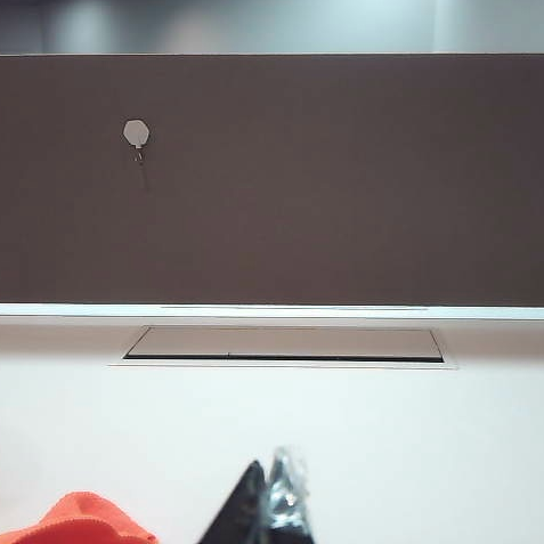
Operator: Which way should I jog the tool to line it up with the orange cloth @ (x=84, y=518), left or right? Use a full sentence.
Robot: To bring the tool in line with the orange cloth @ (x=84, y=518), nudge it left.
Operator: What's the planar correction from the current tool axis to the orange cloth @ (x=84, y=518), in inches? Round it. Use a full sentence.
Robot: The sideways and vertical offset from the gripper's axis to the orange cloth @ (x=84, y=518) is 5 in to the left and 7 in down.
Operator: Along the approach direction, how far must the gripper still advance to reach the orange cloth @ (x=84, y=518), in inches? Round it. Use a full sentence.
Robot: Ignoring sideways offset, the orange cloth @ (x=84, y=518) is ahead of the fingertips along the gripper's pointing direction by 4 in.
